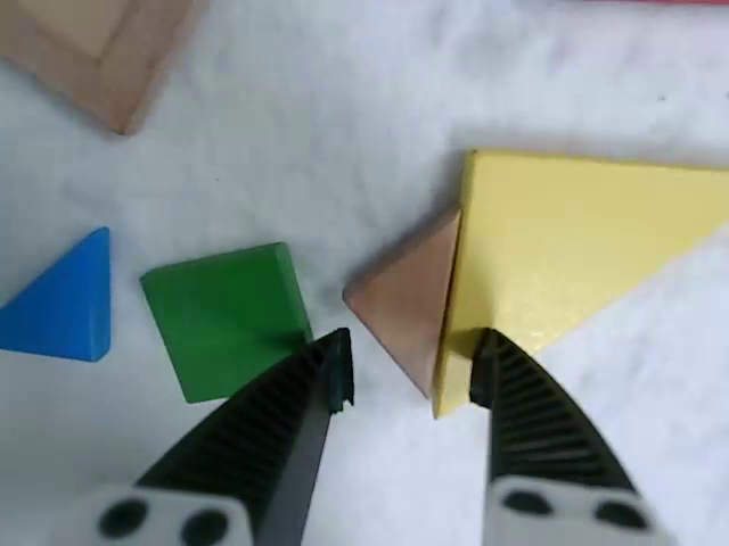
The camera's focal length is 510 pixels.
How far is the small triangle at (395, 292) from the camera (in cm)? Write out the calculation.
Real span ≈ 2.4 cm
Opposite edges: (348, 285), (447, 301)
Span in pixels = sqrt((447 - 348)^2 + (301 - 285)^2) = 100 px
Depth = focal length * real span / span in pixels = 510 * 2.4 / 100 = 12.2 cm
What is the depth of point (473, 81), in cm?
11.2
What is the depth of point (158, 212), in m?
0.120
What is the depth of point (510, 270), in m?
0.118
